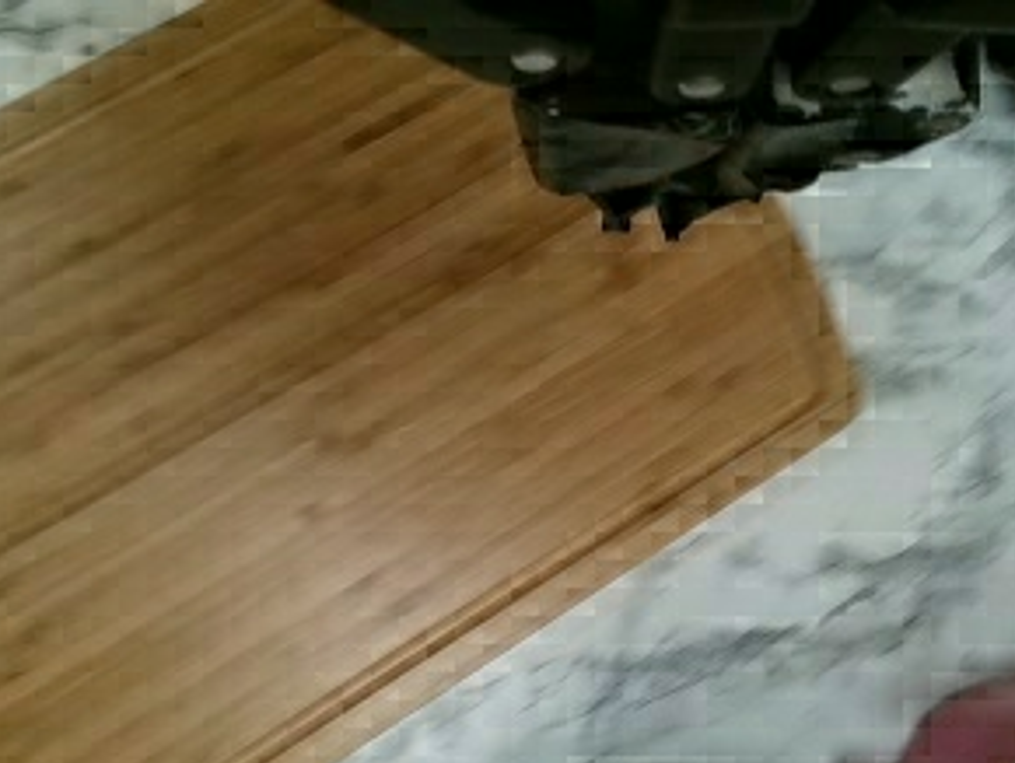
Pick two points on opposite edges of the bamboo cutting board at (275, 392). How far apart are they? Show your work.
Physical span ≈ 29.4 cm
Edges: (98, 60), (434, 690)
Span in the image = sqrt((434 - 98)^2 + (690 - 60)^2) = 714 px
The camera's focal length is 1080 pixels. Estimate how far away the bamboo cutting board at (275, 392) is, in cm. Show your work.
Depth = focal length * physical span / span in the image = 1080 * 29.4 / 714 = 44.5 cm
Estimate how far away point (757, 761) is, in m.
0.450
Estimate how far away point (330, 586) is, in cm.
42.7
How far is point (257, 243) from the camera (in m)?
0.444
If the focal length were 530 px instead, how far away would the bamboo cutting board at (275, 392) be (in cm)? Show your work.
Depth = focal length * physical span / span in the image = 530 * 29.4 / 714 = 21.8 cm
